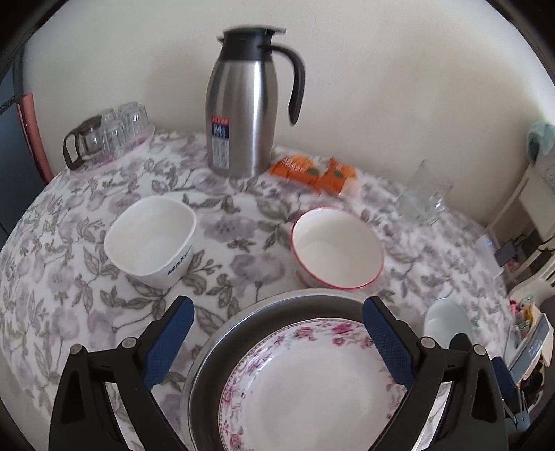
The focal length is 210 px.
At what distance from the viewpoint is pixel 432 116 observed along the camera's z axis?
1.090ft

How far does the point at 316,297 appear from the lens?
0.629 feet

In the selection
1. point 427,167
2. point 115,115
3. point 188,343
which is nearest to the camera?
point 188,343

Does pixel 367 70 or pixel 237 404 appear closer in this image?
pixel 237 404

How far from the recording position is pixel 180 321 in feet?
0.304

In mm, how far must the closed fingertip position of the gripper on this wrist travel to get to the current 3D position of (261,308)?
55

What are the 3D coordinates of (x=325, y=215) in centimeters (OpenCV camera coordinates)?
(6.3, -3.0, 27.0)

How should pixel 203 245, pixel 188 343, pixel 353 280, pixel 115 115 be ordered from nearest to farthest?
pixel 188 343 < pixel 353 280 < pixel 203 245 < pixel 115 115

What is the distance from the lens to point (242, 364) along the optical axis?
14.8 centimetres

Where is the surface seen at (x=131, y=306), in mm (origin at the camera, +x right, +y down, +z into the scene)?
(-180, 84, 209)

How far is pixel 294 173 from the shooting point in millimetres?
355

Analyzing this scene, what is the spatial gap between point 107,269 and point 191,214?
0.159 metres

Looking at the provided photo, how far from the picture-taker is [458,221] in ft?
1.351

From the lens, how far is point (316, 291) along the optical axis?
0.635 ft

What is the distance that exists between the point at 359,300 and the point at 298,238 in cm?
10.7

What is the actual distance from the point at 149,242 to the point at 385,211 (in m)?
0.416

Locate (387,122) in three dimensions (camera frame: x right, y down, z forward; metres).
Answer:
(0.254, -0.266, 0.385)

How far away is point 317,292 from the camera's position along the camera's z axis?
0.193 meters

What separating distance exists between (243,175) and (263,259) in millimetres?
177

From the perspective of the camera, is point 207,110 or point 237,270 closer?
point 237,270

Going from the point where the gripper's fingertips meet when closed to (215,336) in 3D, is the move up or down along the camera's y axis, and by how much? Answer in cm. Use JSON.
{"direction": "down", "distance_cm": 4.5}

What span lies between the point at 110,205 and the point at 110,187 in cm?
6.4

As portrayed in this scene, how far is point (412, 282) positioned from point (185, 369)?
0.334m

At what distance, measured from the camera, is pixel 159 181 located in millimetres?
351

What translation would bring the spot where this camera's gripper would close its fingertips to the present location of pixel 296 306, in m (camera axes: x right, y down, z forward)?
(0.018, 0.027, 0.057)

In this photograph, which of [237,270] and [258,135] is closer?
[237,270]

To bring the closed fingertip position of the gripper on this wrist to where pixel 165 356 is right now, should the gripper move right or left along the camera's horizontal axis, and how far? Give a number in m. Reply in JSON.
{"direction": "left", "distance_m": 0.048}
